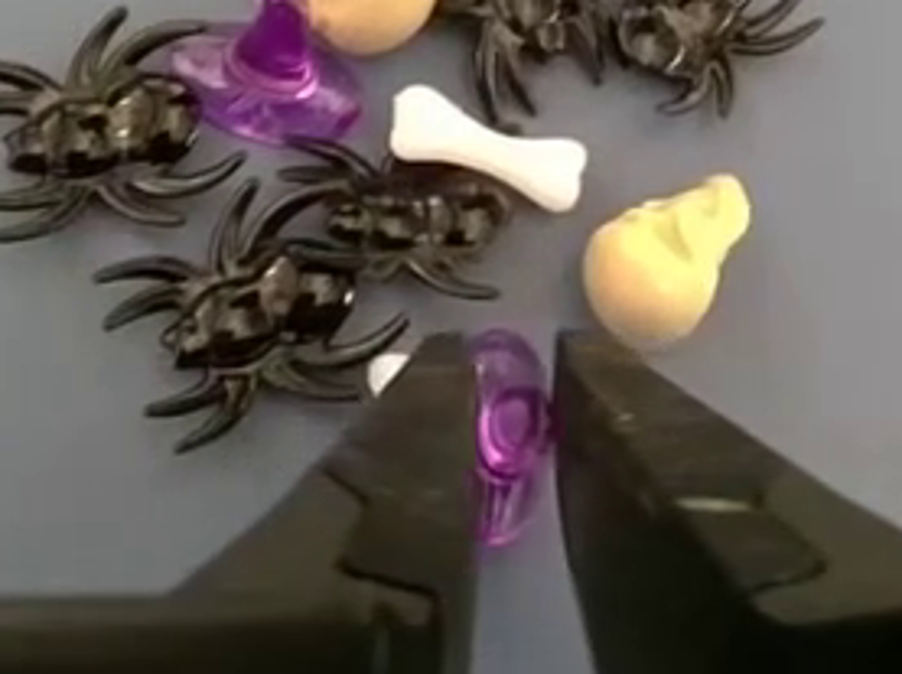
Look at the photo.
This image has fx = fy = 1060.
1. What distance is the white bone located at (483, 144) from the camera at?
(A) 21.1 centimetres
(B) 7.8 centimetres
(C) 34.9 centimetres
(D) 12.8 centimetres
(D) 12.8 centimetres
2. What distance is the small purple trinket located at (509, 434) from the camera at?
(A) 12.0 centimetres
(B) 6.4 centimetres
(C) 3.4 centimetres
(A) 12.0 centimetres
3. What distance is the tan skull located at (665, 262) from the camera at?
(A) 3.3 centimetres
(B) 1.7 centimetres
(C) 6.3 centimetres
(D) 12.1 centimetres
(D) 12.1 centimetres
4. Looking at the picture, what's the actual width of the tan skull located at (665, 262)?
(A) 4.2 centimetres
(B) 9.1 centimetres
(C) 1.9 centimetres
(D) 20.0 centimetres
(C) 1.9 centimetres
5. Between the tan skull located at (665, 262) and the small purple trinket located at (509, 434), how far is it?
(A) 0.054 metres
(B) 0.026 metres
(B) 0.026 metres
